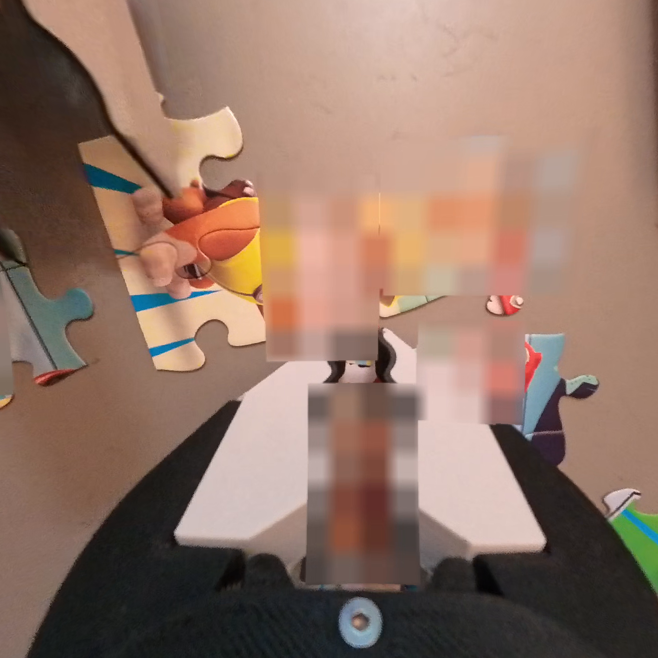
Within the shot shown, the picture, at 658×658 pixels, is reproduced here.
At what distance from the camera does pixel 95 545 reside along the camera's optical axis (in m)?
0.064

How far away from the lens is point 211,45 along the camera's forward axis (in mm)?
152

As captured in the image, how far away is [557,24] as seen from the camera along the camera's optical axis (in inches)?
5.63

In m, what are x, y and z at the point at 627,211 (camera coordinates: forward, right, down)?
(0.146, 0.121, -0.047)

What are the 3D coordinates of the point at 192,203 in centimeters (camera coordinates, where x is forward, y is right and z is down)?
(15.6, -5.2, -4.7)

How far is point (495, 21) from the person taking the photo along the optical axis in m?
0.144

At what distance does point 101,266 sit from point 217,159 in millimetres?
62

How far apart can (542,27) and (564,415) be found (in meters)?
0.152

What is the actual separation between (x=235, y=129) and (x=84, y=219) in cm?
6.8

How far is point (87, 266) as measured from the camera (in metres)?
0.161

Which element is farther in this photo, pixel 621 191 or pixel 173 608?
pixel 621 191

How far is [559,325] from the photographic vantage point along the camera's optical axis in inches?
5.93

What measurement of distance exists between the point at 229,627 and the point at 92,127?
17.3 centimetres

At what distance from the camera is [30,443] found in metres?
0.168

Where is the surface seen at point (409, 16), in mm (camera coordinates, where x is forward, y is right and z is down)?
(146, 31, -113)

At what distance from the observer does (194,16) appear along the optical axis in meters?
0.151

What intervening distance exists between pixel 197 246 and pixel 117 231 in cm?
3.1

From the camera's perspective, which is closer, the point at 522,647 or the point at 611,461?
the point at 522,647

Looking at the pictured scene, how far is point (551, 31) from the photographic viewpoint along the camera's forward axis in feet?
0.470

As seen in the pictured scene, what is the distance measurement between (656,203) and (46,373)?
0.848ft
